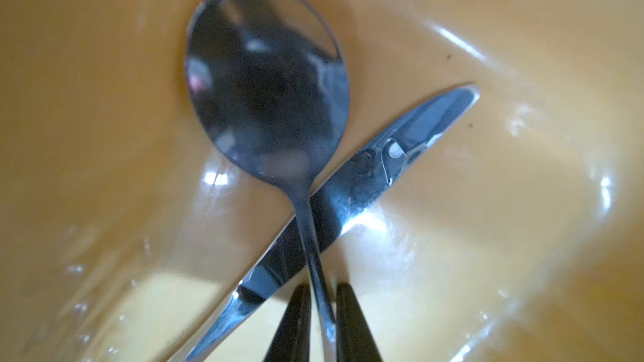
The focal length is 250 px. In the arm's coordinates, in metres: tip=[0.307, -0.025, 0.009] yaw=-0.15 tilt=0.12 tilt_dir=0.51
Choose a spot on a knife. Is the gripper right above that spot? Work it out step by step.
Knife: pixel (350, 189)
Going straight down, the gripper lands at: (319, 302)
Gap right in the picture: about 0.008 m
Gap up in the picture: about 0.046 m
Picture right, in the arm's axes = (cos(yaw), sin(yaw)) = (cos(-0.15), sin(-0.15)) = (0.989, -0.149)
Picture up, in the arm's axes = (-sin(yaw), cos(yaw)) = (0.149, 0.989)
Move = gap right * picture right + gap up * picture up = 0.008 * (0.989, -0.149) + 0.046 * (0.149, 0.989) = (0.015, 0.044) m
Target = tip + move = (0.307, -0.025) + (0.015, 0.044) = (0.322, 0.019) m
Length of the move = sqrt(0.015^2 + 0.044^2) = 0.046 m
Lined up (within 0.02 m)? 0.046 >= 0.02, so no
